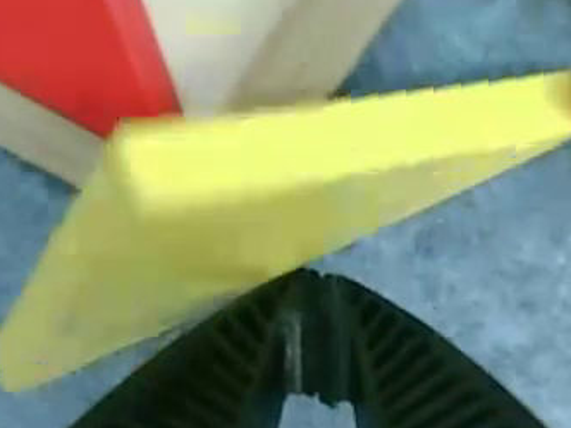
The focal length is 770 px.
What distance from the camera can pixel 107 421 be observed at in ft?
0.301

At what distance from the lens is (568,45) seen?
0.100 meters

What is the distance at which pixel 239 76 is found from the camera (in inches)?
4.12

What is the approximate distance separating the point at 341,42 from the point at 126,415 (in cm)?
5.1

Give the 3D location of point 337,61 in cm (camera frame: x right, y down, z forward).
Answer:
(0.7, -1.9, 9.7)

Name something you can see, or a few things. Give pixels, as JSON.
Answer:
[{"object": "yellow triangle", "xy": [291, 183]}]

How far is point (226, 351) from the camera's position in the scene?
4.01 inches

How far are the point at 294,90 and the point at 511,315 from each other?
2.24 inches

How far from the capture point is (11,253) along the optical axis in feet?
0.436

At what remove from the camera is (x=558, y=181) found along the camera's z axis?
0.113 metres

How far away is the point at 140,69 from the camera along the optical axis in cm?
10.1

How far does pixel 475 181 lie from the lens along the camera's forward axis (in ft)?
0.349

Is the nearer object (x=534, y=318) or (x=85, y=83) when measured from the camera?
(x=85, y=83)

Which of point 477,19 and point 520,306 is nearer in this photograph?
point 477,19

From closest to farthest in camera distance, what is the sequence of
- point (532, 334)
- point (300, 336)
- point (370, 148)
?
1. point (370, 148)
2. point (300, 336)
3. point (532, 334)

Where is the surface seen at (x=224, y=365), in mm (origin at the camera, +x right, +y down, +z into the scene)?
(-8, 19, 102)
